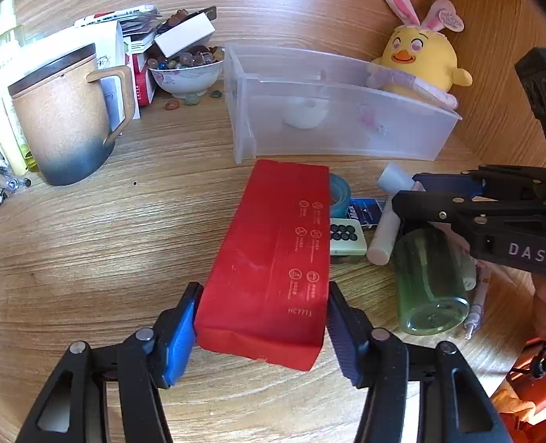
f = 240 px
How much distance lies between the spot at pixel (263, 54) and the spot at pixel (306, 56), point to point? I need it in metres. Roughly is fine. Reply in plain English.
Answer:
The spot at pixel (306, 56) lies at a distance from the spot at pixel (263, 54) of about 0.06 m.
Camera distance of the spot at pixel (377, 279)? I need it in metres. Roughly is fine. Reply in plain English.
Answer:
The depth of the spot at pixel (377, 279) is 0.14 m.
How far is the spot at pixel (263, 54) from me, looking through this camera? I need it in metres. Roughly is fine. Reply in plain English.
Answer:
Looking through the camera, the spot at pixel (263, 54) is about 0.26 m away.
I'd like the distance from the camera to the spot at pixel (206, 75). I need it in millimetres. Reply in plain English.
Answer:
The spot at pixel (206, 75) has a depth from the camera of 254 mm.
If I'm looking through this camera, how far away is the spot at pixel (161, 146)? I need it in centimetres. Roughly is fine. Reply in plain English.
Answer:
In camera coordinates, the spot at pixel (161, 146) has a depth of 21 cm.
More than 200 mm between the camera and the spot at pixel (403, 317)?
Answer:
nope
